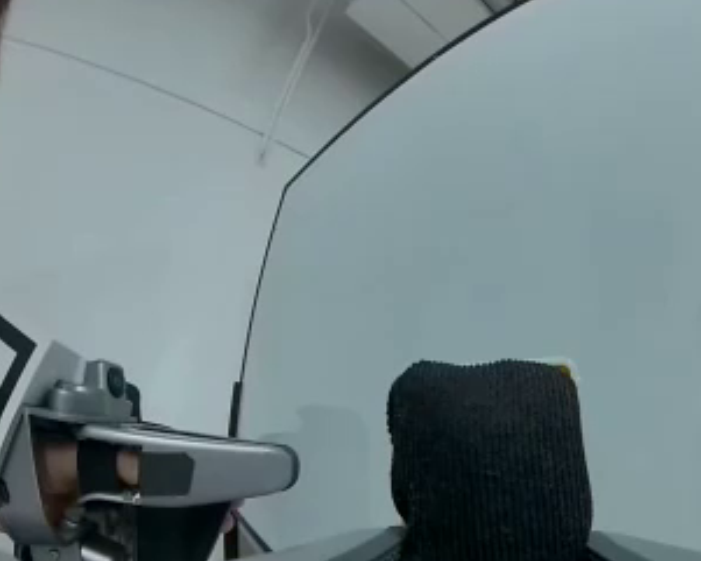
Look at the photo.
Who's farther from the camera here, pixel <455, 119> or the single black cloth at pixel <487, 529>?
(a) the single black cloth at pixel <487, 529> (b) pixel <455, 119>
(b) pixel <455, 119>
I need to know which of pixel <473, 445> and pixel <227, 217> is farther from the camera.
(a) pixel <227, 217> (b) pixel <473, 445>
(a) pixel <227, 217>
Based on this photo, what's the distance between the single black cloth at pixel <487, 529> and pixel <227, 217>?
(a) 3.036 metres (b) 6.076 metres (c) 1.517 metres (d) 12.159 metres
(c) 1.517 metres
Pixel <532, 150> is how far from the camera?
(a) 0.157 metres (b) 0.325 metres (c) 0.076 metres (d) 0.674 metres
(b) 0.325 metres
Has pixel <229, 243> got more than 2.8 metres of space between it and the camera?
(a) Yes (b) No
(b) No
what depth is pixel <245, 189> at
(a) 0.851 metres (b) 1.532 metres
(b) 1.532 metres
